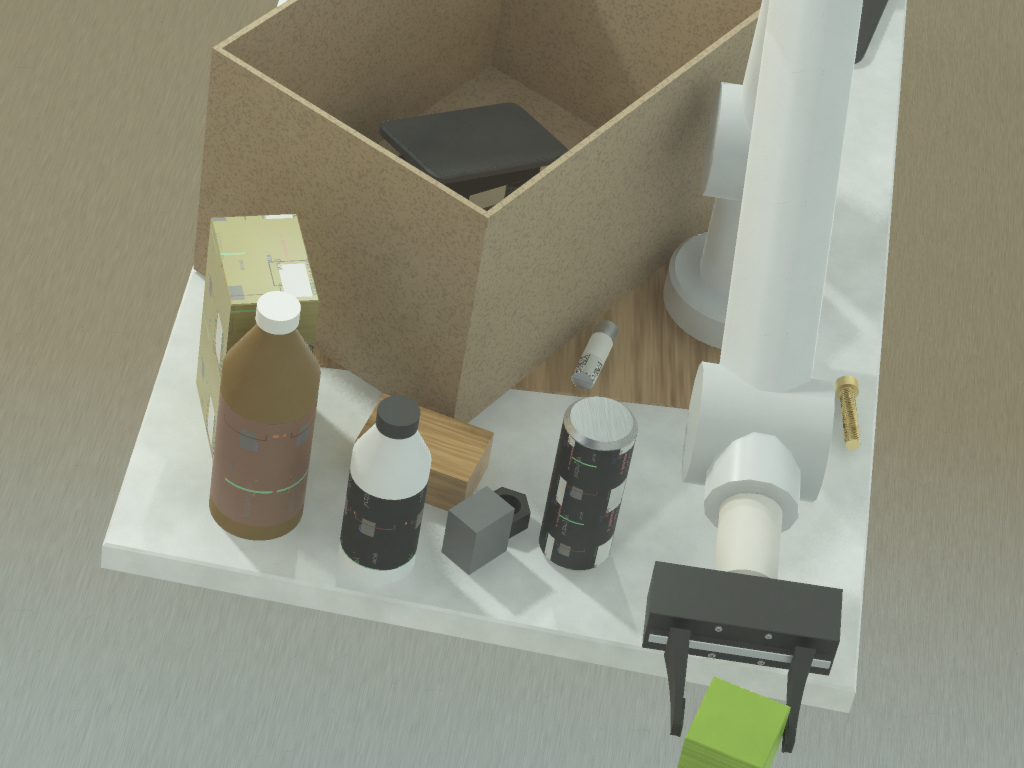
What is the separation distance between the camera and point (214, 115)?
2.330m

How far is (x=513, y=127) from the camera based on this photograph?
252.0 centimetres

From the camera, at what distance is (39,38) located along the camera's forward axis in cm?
409.5

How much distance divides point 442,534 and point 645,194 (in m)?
0.328

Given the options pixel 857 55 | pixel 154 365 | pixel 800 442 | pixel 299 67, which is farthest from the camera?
pixel 154 365

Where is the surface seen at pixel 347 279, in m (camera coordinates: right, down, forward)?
(-0.123, -0.078, 2.329)

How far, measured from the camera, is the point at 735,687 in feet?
6.734

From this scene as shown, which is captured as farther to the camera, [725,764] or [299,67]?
[299,67]

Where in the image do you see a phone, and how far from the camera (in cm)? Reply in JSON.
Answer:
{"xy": [473, 142], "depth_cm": 247.6}

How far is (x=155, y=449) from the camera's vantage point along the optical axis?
2.300m

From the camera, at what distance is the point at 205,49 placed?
4.125 m

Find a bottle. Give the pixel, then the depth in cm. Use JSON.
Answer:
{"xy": [265, 425], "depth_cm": 216.7}

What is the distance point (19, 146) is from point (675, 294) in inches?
65.91

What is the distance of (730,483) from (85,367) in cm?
164.3

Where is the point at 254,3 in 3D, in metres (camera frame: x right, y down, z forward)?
(-0.348, -0.514, 4.211)

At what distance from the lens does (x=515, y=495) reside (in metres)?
2.292

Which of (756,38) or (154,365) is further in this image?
(154,365)

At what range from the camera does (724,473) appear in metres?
2.170

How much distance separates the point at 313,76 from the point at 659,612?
0.576 m
